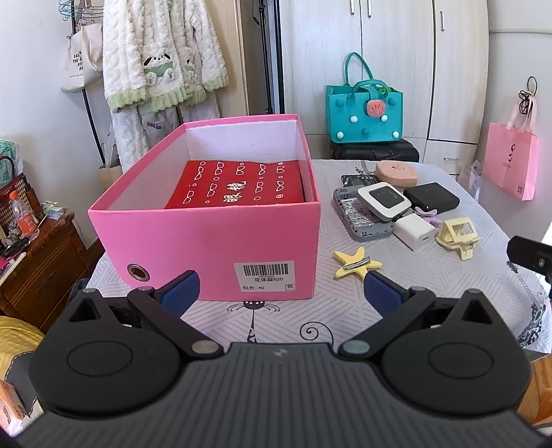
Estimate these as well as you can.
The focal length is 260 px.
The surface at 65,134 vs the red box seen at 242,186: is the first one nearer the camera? No.
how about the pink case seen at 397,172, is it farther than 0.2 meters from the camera Yes.
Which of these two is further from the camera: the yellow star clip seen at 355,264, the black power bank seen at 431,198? The black power bank.
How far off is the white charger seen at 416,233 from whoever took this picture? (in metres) Roughly 0.283 meters.
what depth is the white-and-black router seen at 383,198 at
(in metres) Roughly 0.331 meters.
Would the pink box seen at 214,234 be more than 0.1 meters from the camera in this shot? Yes.
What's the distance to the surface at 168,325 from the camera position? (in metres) Roughly 0.066 meters.
